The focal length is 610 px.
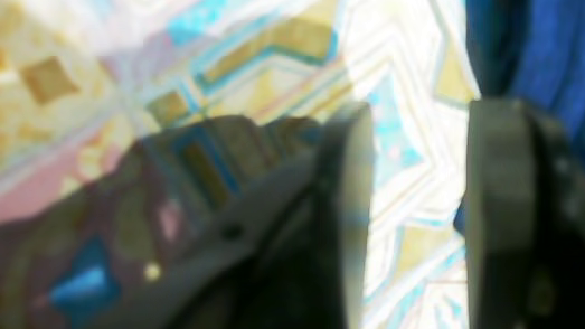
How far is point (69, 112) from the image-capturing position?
0.139 m

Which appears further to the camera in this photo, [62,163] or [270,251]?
[62,163]

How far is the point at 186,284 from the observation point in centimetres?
8.0

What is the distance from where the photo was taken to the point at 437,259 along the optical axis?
18.4 cm

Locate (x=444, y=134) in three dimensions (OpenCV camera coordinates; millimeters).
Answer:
(46, -9, 178)

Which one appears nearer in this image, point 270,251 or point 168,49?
point 270,251

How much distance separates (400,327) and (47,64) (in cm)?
11.5

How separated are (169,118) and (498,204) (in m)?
0.086

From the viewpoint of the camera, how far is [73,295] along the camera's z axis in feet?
0.472

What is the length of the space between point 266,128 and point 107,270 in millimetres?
47

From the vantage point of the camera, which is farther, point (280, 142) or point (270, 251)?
point (280, 142)

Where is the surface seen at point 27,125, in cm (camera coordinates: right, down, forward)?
(-5.0, -0.7, 13.6)

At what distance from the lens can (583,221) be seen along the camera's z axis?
0.078 m

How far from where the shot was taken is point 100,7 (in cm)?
13.8

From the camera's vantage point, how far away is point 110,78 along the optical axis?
0.462 feet

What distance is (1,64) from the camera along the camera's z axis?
0.437 feet

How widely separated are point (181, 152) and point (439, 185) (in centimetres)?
7.5

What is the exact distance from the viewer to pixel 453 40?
17.4cm

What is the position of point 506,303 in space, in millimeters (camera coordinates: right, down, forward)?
(32, 21, 87)

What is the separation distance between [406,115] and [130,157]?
73mm

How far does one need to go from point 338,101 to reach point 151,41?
0.154ft
